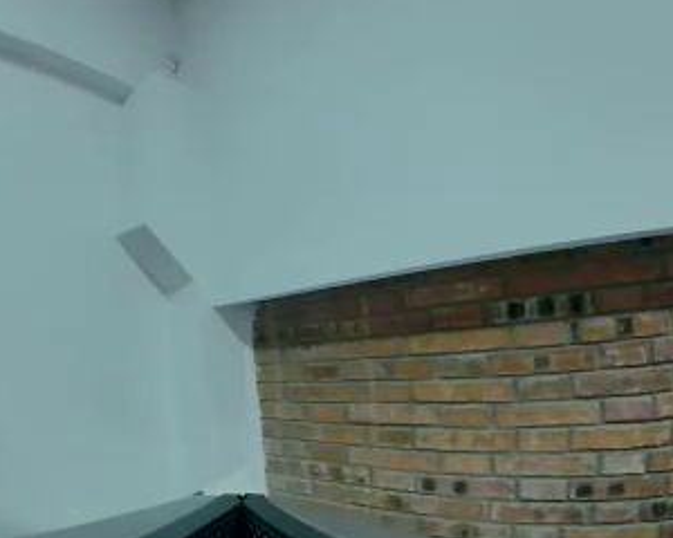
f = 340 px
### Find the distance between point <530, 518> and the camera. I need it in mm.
638 mm

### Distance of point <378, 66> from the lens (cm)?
78.5 cm

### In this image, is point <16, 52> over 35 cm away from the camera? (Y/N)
Y

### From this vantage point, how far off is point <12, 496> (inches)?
15.9 in

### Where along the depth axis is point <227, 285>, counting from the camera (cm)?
89.4 cm

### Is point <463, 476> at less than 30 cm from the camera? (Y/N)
N

